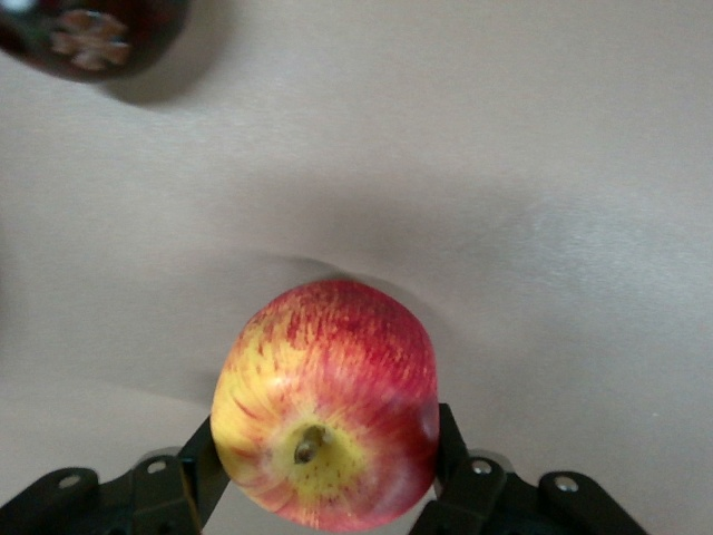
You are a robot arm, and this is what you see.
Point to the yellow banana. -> I can't spot any yellow banana.
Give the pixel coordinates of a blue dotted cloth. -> I can't spot any blue dotted cloth.
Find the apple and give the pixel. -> (325, 405)
